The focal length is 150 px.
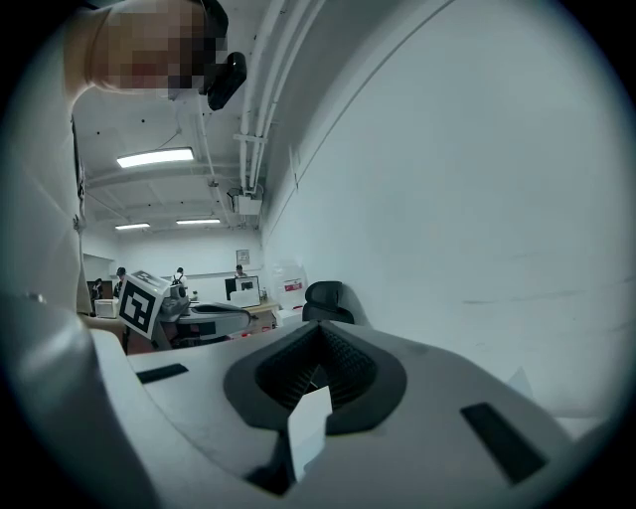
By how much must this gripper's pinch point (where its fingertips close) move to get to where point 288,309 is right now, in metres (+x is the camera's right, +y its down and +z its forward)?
(-0.301, 0.532, 1.335)

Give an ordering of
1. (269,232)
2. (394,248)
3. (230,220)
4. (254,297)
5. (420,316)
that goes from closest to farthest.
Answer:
(420,316) → (394,248) → (254,297) → (269,232) → (230,220)

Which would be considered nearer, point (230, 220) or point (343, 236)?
point (343, 236)

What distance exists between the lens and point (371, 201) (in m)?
0.656

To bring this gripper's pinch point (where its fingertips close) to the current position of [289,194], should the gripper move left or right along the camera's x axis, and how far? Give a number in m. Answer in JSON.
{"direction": "left", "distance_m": 0.362}

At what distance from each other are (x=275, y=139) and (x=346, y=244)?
2.500 meters

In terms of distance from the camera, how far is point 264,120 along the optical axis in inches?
47.53

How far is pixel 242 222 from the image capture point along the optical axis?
5.081 metres

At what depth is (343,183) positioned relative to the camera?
82.9 cm

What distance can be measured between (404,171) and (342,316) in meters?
0.729

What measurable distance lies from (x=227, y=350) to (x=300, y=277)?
4.805ft

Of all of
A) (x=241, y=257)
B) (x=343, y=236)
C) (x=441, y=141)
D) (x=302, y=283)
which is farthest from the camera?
(x=241, y=257)

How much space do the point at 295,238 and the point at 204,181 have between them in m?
3.159

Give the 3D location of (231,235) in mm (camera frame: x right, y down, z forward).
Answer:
(-3383, -627, 5277)

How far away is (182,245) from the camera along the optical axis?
14.534ft

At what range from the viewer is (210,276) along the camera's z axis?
4909 millimetres

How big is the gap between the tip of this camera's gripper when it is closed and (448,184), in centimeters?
53.2

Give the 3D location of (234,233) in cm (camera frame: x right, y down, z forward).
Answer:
(-328.7, -70.8, 533.4)

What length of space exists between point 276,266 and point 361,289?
94.4 centimetres

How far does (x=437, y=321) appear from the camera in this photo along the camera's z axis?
1.326 ft

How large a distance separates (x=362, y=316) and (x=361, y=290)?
5.73 inches

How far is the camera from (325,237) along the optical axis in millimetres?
1076

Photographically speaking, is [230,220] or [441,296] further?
[230,220]

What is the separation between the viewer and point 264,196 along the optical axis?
3.657 m

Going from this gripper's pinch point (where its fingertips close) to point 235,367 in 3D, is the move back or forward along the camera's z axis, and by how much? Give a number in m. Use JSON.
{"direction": "back", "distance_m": 0.054}

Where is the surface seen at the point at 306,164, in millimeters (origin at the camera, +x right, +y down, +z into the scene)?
(-117, -795, 1264)

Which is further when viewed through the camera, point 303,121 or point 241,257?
point 241,257
